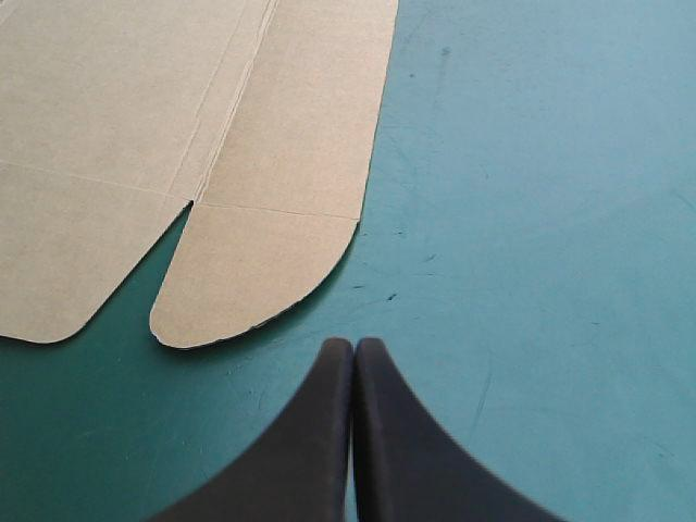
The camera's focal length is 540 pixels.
(1) Looking at this photo, what's the depth of the point at 72,411?
Solution: The camera is 0.25 m from the point at 72,411.
(2) Looking at this photo, what's the depth of the point at 306,382?
Solution: The camera is 0.10 m from the point at 306,382.
(3) Looking at this photo, what's the depth of the point at 362,65?
Solution: The camera is 0.39 m from the point at 362,65.
(4) Looking at this photo, what's the depth of the point at 585,480?
Solution: The camera is 0.23 m from the point at 585,480.
(5) Looking at this photo, what's the depth of the point at 183,502?
Solution: The camera is 0.06 m from the point at 183,502.
(6) Looking at this photo, what's the depth of the point at 458,67?
Solution: The camera is 0.39 m from the point at 458,67.
